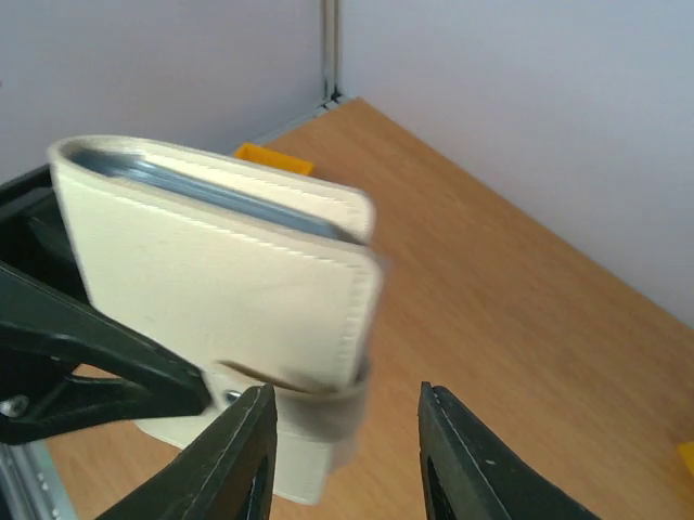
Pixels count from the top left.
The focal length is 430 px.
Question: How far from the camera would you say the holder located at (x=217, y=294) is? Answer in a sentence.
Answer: Measured from the camera, the holder located at (x=217, y=294) is 9.7cm away.

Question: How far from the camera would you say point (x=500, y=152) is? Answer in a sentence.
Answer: Measured from the camera, point (x=500, y=152) is 65.4cm away.

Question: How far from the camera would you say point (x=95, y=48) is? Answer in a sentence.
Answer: Measured from the camera, point (x=95, y=48) is 54.5cm away.

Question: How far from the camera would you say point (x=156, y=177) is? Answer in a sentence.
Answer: Measured from the camera, point (x=156, y=177) is 10.0cm away.

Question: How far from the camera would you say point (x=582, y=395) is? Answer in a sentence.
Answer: Measured from the camera, point (x=582, y=395) is 51.0cm away.

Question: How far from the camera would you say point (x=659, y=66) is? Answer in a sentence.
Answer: Measured from the camera, point (x=659, y=66) is 43.8cm away.

